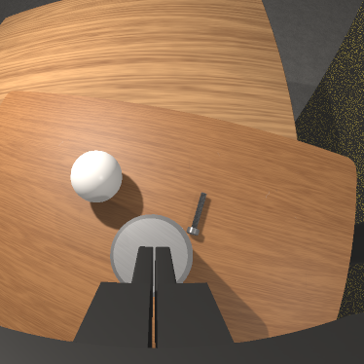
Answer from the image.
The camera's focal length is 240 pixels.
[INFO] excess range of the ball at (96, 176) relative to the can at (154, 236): 8.1 cm
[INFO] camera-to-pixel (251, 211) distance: 30.9 cm
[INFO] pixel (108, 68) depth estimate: 39.9 cm
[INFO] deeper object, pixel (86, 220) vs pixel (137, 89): pixel (137, 89)
